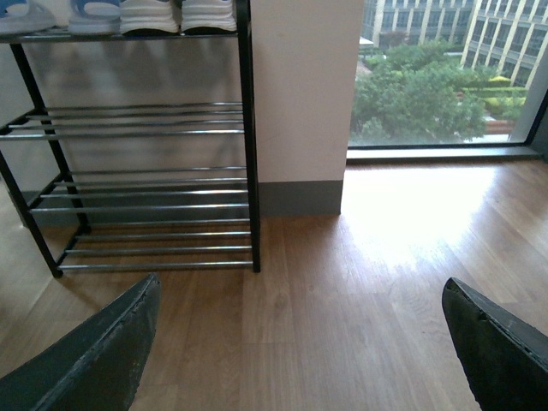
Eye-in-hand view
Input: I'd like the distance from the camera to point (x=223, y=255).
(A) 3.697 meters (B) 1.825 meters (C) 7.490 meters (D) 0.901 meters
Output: D
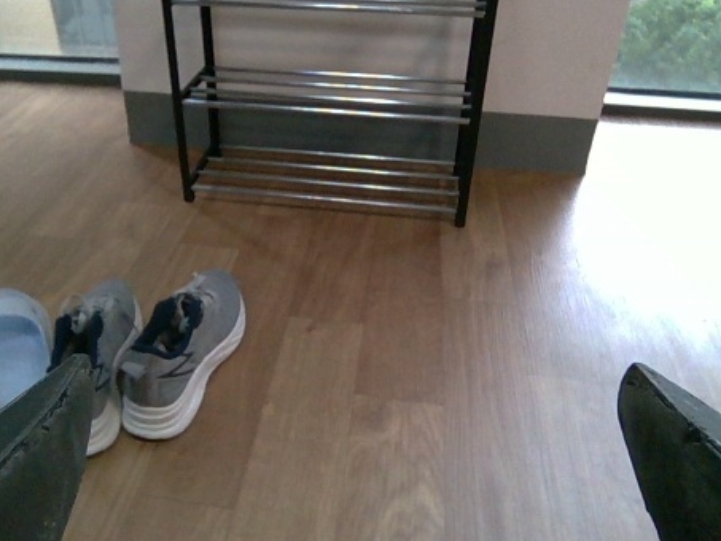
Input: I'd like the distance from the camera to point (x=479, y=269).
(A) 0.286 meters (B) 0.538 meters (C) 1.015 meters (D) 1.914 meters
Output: C
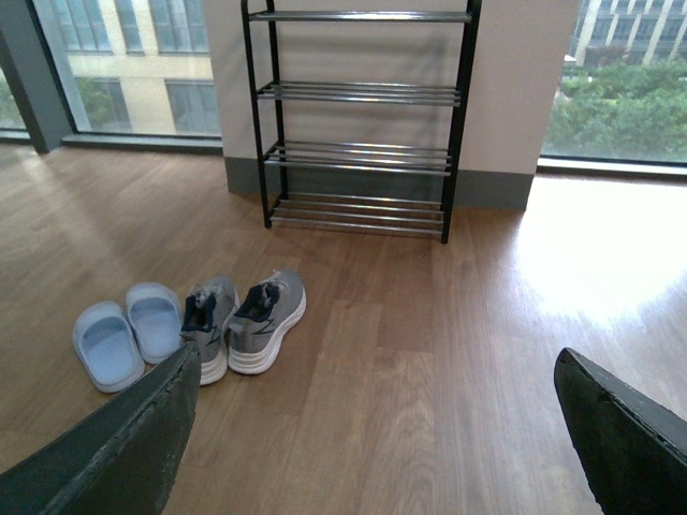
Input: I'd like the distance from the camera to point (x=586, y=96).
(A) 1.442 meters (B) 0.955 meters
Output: A
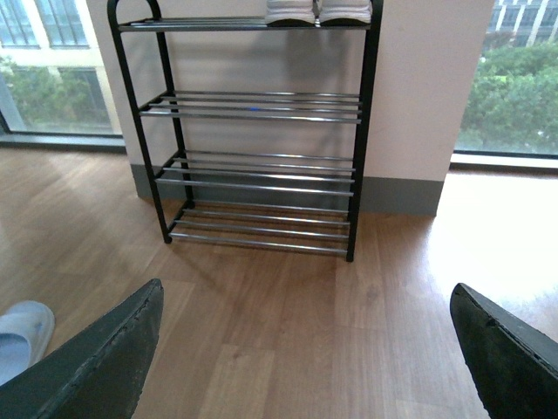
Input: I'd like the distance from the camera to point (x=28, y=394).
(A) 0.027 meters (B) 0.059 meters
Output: B
